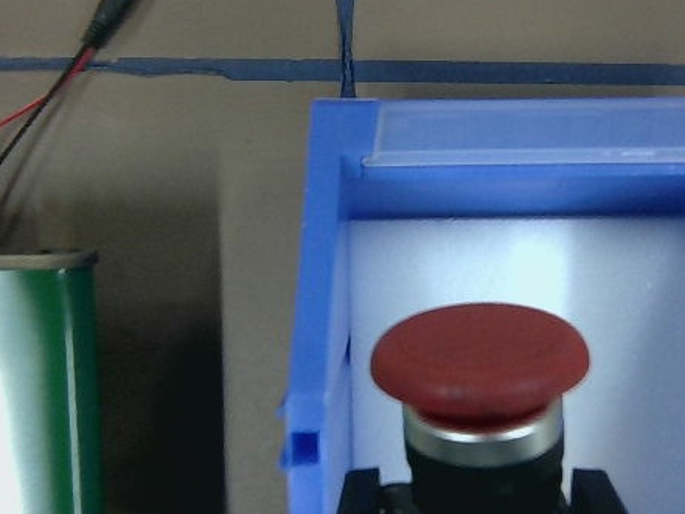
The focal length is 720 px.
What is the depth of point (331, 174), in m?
0.269
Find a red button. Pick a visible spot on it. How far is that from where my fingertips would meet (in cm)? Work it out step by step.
Where the fingertips would meet: pixel (475, 513), depth ≈ 16.0 cm
Red button: pixel (476, 365), depth ≈ 13.2 cm
Ahead = object depth - fingertip depth = 13.2 - 16.0 = -2.8 cm
Right of the fingertips ≈ -0.2 cm
Down from the fingertips ≈ -3.7 cm
Distance = sqrt(ahead^2 + right^2 + down^2) = sqrt((-2.8)^2 + (-0.2)^2 + (-3.7)^2) = 4.6 cm
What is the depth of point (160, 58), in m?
0.334
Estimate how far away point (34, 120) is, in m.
0.334
